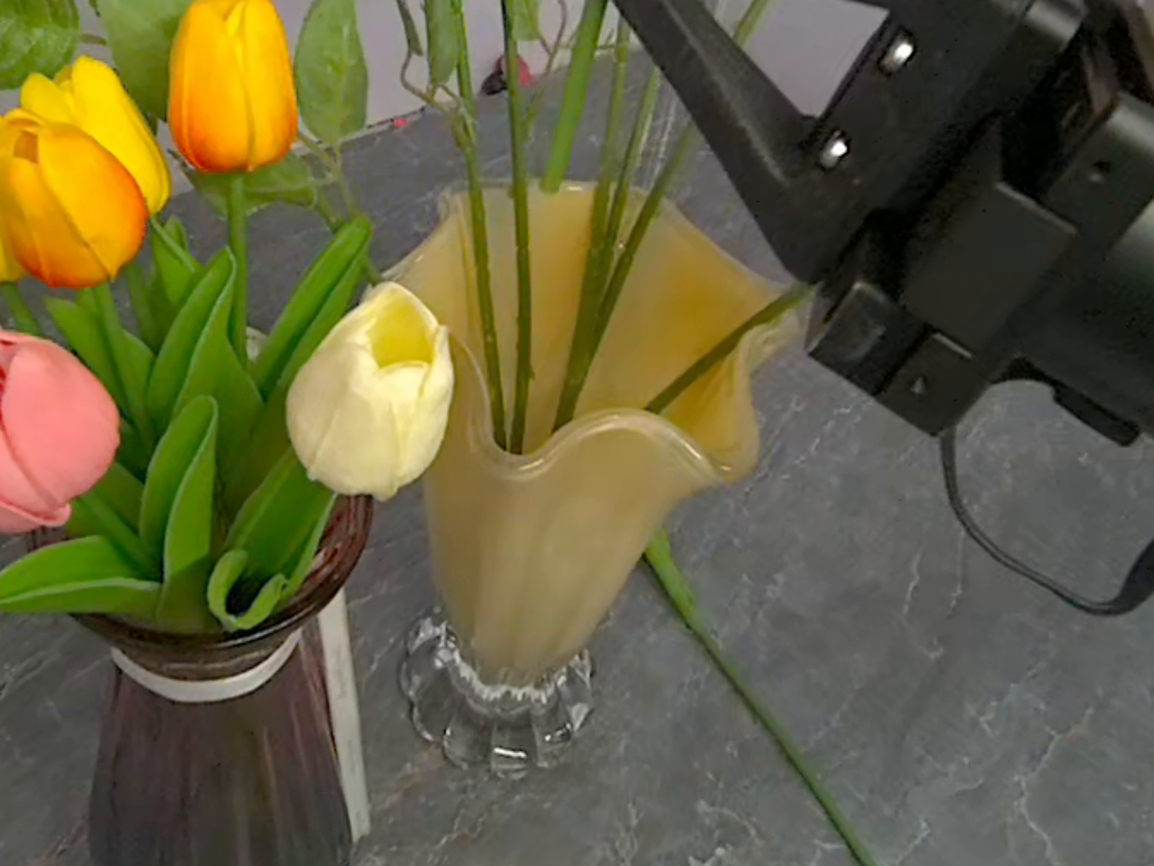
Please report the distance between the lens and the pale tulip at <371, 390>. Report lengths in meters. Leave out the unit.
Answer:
0.231
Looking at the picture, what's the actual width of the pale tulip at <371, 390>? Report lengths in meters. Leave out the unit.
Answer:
0.040
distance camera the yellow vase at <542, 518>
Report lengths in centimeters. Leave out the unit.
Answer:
38.3
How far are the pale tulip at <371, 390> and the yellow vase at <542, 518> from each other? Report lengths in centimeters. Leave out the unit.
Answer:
16.7
